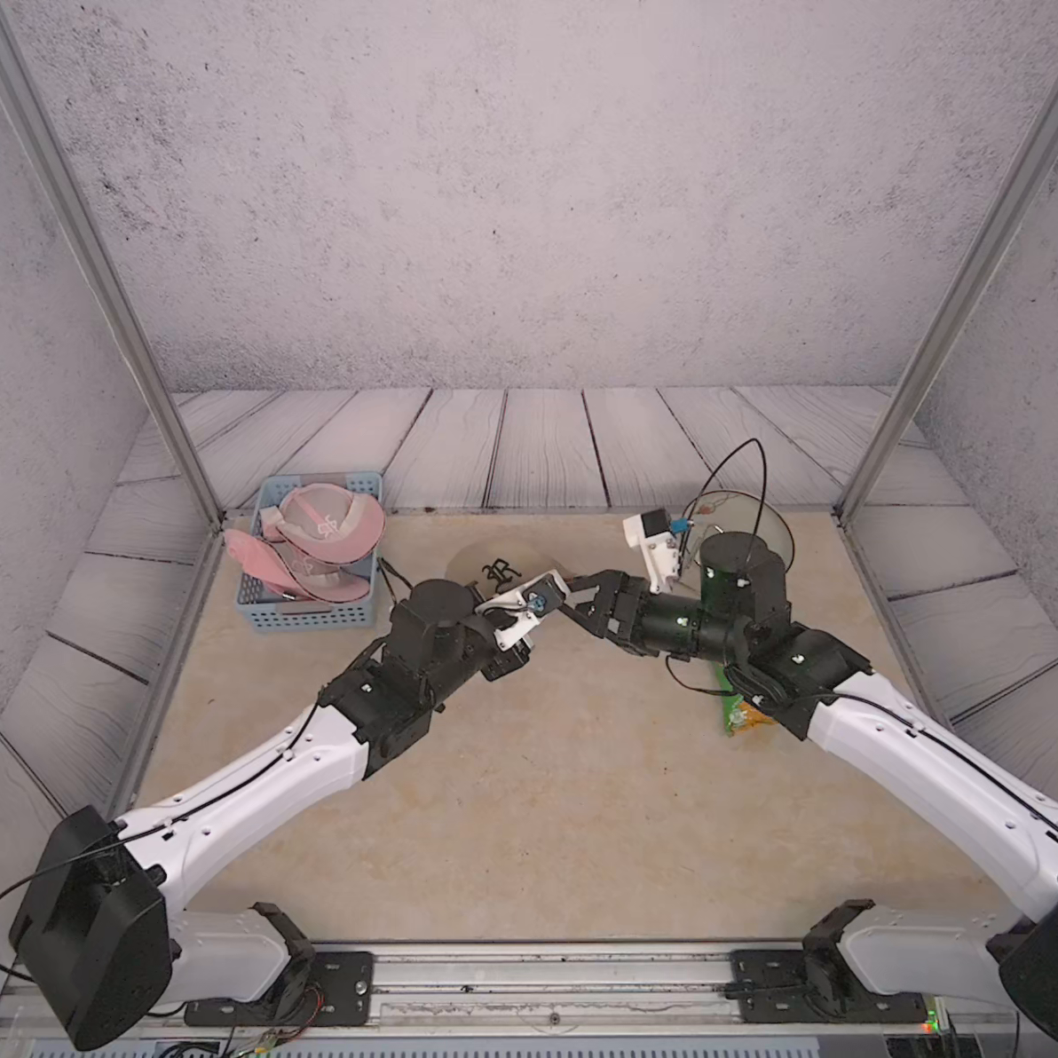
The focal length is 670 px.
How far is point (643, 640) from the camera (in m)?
0.653
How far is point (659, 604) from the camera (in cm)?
64.8
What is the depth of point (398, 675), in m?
0.596
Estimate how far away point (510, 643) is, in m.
0.674
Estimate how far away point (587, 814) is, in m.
0.878
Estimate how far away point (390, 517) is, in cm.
124.9
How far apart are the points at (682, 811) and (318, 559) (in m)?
0.638
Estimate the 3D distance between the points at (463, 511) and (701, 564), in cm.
73.0
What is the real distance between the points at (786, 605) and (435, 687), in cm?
31.8
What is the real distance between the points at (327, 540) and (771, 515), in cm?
69.8
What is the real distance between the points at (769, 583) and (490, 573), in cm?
36.5
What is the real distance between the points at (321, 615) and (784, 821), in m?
0.710
